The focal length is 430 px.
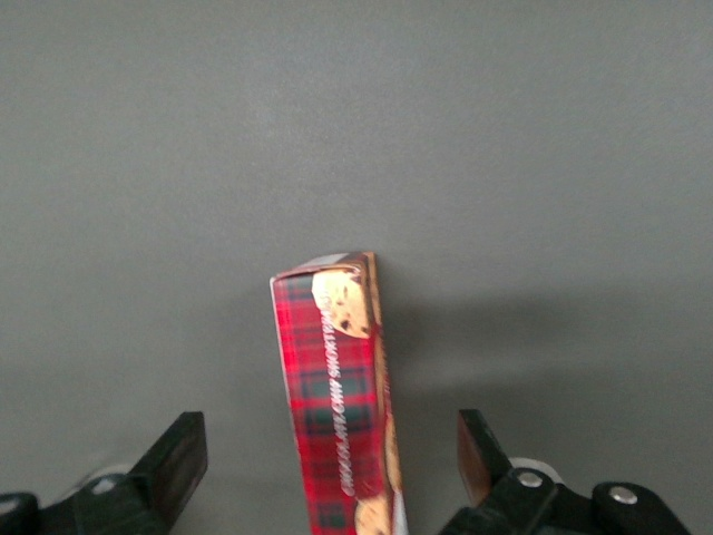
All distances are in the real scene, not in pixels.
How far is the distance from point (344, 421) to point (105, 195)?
0.213m

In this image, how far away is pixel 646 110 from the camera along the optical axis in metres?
0.252

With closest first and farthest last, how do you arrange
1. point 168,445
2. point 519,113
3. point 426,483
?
point 168,445 < point 519,113 < point 426,483

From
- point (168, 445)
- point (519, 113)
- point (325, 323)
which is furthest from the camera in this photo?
point (519, 113)

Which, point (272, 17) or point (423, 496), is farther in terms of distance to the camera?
point (423, 496)

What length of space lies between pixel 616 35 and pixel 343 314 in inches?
9.06

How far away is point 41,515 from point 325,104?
0.233 m

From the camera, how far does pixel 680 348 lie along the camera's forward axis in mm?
264

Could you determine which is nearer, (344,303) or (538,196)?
(344,303)

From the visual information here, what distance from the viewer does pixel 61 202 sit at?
277mm

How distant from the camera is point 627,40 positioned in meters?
0.249

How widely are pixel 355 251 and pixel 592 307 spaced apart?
0.150 m

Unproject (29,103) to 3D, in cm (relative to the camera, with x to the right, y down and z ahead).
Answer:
(-20.9, -10.8, 27.2)

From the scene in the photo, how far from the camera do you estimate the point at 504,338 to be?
10.61 inches

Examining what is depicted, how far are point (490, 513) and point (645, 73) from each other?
0.272m

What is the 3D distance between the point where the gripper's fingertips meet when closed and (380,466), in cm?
4.7

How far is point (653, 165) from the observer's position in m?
0.255

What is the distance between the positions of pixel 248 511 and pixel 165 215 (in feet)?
0.669

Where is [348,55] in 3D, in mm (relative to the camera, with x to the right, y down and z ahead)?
(-7, -131, 259)

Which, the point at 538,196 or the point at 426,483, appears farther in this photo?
the point at 426,483

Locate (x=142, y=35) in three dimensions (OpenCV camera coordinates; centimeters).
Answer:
(-13.4, -14.7, 26.5)

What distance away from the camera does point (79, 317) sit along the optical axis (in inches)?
11.19

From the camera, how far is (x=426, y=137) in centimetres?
26.1

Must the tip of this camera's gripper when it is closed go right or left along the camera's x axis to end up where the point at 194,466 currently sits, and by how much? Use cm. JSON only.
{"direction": "left", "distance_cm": 4.2}

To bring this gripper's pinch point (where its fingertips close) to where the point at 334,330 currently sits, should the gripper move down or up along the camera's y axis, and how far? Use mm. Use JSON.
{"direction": "up", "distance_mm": 28}

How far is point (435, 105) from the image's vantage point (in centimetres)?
25.9

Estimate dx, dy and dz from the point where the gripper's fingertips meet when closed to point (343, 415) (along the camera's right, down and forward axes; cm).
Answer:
(0.5, 0.9, 2.2)
